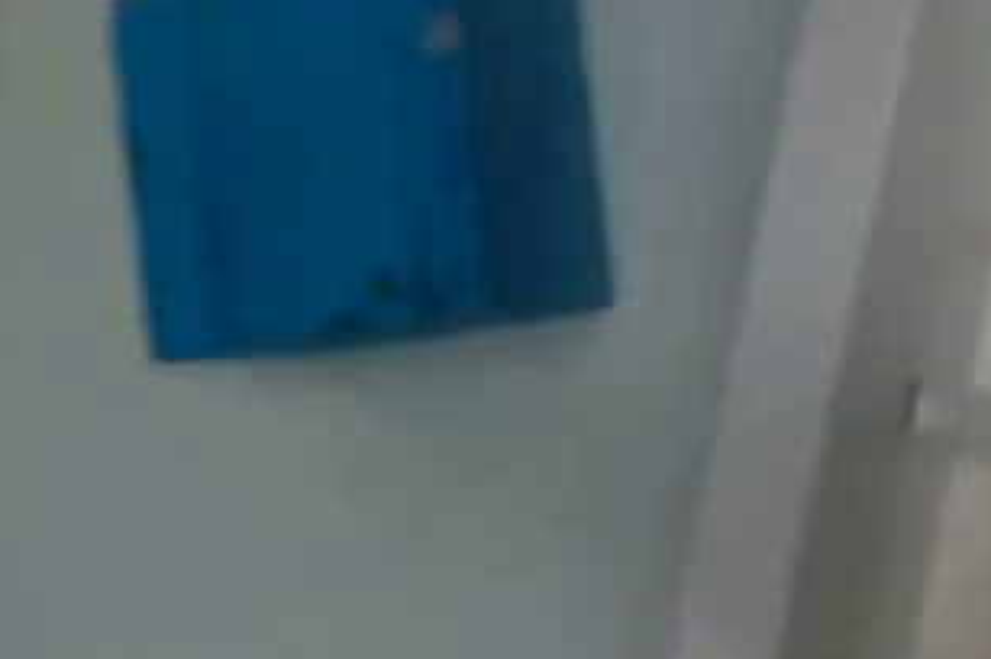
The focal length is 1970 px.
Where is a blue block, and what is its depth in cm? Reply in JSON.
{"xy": [356, 108], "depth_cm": 24.8}
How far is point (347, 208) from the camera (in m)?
0.25
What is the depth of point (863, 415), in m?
0.23
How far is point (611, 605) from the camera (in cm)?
28.9
